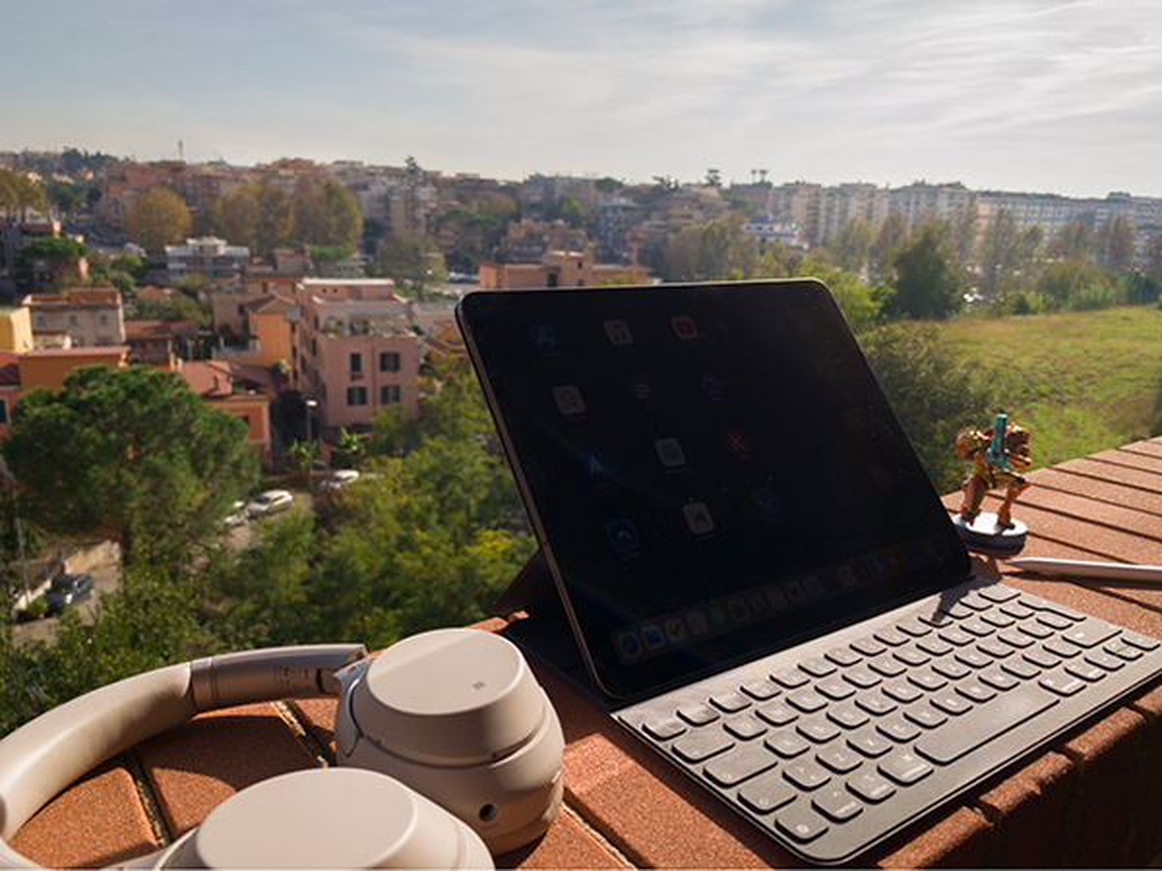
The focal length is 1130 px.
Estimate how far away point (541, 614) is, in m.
0.638
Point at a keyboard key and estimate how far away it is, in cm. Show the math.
Pixel: (984, 724)
Edge pixels: (924, 755), (1048, 693)
Span in the image = sqrt((1048 - 924)**2 + (755 - 693)**2) = 139 px
Physical span ~ 7.4 cm
Depth = focal length * physical span / span in the image = 1130 * 7.4 / 139 = 60.2 cm
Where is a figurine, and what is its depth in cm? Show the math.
Pixel: (992, 475)
Edge pixels: (990, 544), (998, 415)
Span in the image = sqrt((998 - 990)**2 + (544 - 415)**2) = 129 px
Physical span ~ 8.4 cm
Depth = focal length * physical span / span in the image = 1130 * 8.4 / 129 = 73.6 cm
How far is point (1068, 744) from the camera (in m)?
0.604
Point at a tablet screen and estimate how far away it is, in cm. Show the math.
Pixel: (703, 469)
Edge pixels: (459, 314), (920, 593)
Span in the image = sqrt((920 - 459)**2 + (593 - 314)**2) = 539 px
Physical span ~ 30.6 cm
Depth = focal length * physical span / span in the image = 1130 * 30.6 / 539 = 64.2 cm
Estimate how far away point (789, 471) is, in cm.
65.6
